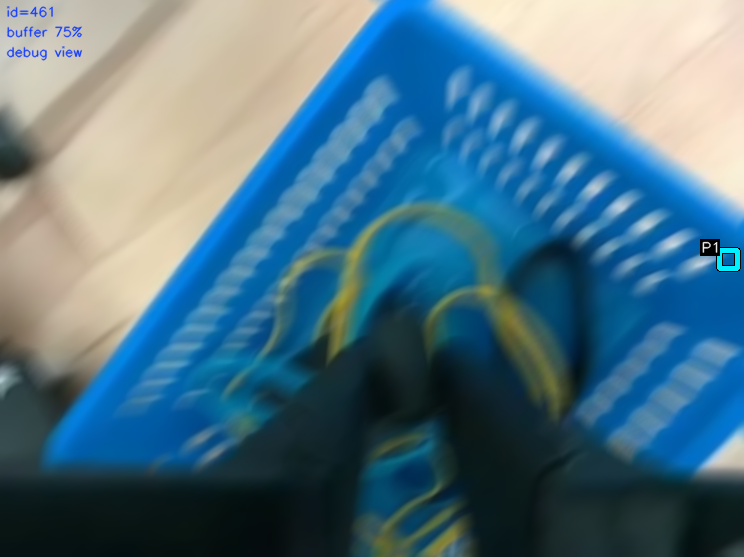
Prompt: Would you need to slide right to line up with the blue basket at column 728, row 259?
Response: yes

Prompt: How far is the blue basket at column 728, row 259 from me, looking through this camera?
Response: 4in

